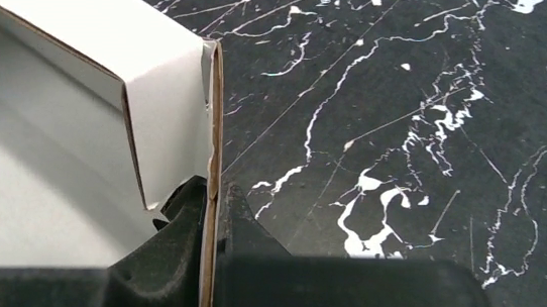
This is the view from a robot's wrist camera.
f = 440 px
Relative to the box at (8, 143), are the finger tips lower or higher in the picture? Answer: lower
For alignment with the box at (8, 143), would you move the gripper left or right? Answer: left
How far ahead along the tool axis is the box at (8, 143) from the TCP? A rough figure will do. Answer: 3 centimeters
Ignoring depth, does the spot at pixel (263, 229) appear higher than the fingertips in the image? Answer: no
